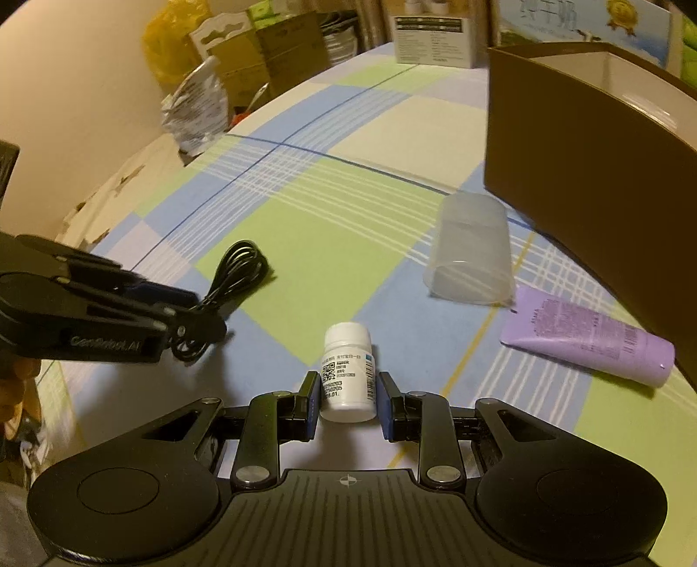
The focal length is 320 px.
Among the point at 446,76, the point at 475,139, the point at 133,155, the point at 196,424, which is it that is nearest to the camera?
the point at 196,424

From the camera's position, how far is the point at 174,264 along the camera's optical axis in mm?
263

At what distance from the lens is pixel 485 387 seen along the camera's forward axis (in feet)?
0.52

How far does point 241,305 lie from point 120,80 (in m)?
1.65

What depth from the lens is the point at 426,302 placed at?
0.20m

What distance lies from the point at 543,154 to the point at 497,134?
40 millimetres

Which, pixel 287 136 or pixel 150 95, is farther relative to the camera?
pixel 150 95

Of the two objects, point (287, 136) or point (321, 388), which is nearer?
point (321, 388)

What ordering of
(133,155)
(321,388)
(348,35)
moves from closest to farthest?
(321,388)
(348,35)
(133,155)

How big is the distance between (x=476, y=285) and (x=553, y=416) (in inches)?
3.43

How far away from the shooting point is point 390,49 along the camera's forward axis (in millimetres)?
504

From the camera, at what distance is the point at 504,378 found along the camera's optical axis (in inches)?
6.29

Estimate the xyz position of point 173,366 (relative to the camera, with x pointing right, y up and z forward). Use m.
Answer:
(-0.123, -0.045, 0.205)

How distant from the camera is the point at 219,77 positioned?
0.94 m

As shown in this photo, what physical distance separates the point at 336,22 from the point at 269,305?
146.1cm

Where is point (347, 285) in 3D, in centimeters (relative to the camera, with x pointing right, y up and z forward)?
(0.0, 1.2, 21.5)

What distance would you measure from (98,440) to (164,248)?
0.19 meters

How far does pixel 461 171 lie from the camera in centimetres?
25.8

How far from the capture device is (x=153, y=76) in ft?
3.61

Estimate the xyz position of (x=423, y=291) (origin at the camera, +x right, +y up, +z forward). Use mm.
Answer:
(48, 7, 201)

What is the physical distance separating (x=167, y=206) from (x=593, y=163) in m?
0.40

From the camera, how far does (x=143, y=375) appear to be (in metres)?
0.21

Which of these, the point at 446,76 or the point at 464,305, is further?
the point at 446,76
